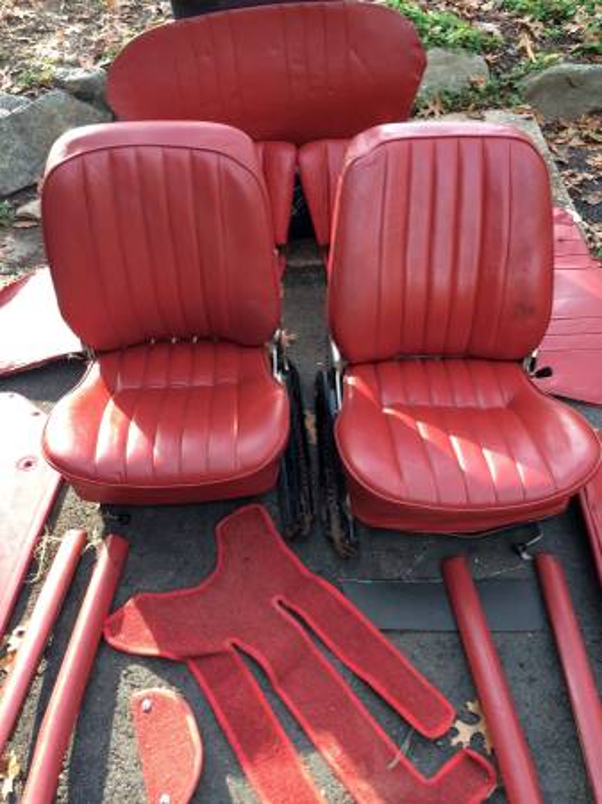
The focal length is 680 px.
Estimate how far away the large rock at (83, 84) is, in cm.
406.2
